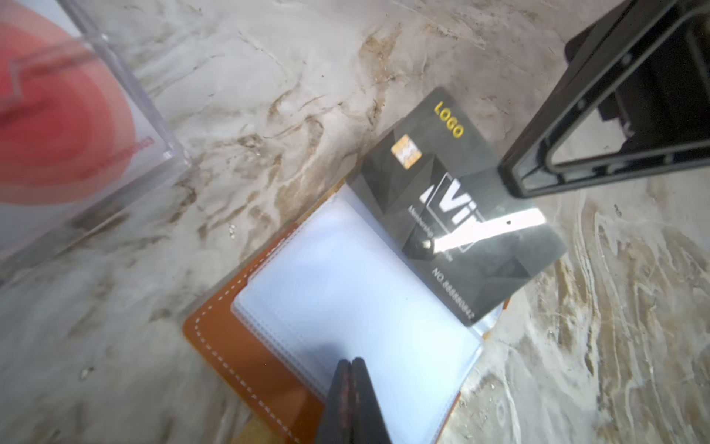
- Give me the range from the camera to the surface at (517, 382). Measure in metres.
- 0.124 metres.
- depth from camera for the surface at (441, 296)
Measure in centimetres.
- 11.4 centimetres.
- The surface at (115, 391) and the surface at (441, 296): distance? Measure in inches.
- 5.0 inches.
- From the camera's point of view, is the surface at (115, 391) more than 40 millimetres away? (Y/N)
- Y.
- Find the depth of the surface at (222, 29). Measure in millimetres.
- 144 millimetres.
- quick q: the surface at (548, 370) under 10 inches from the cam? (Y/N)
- Y.
